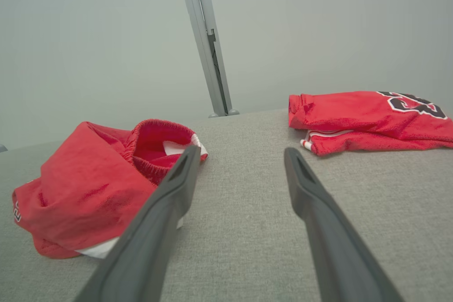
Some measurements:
How long is the garment at <360, 120> from one end to the other?

Around 211 mm

Estimate the distance from the camera to the garment at <360, 120>.

Around 274 mm

